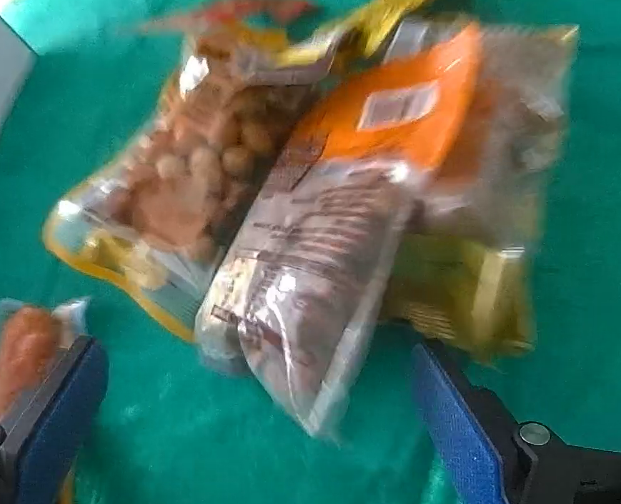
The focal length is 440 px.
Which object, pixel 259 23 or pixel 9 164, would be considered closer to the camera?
pixel 259 23

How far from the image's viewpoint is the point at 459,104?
0.13m

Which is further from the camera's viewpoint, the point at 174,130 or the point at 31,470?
the point at 174,130

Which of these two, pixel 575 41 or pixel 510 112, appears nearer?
pixel 510 112

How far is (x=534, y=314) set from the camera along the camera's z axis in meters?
0.16

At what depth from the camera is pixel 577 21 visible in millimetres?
198

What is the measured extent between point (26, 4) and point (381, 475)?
73.4cm

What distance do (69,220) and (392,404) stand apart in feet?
0.55

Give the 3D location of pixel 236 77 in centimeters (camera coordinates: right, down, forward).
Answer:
(-3.3, -8.0, 18.9)

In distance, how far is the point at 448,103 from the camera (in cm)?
13.5

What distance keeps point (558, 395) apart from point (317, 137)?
5.68 inches

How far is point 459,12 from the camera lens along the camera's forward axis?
0.736 ft

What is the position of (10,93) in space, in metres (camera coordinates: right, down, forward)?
(-0.296, -0.156, 0.344)

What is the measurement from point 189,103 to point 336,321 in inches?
5.39

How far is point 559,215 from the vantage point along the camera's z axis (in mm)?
167

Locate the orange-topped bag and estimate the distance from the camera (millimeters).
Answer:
(334, 237), 132 millimeters

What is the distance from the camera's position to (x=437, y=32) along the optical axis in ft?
0.54

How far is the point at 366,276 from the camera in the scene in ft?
0.40
